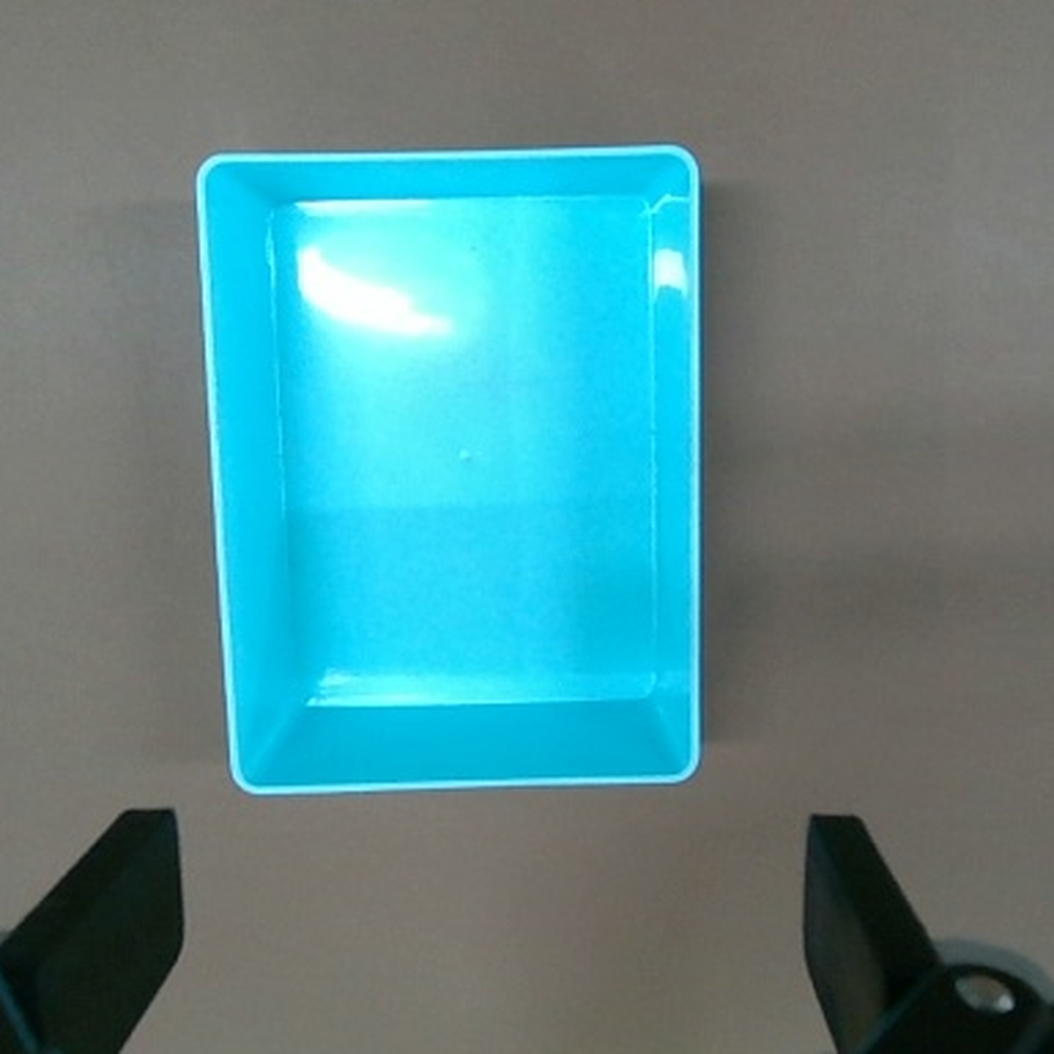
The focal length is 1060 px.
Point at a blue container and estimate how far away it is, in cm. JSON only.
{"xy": [450, 338], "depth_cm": 61.7}
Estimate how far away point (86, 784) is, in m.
0.644
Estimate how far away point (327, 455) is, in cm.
62.3
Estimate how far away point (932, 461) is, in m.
0.635
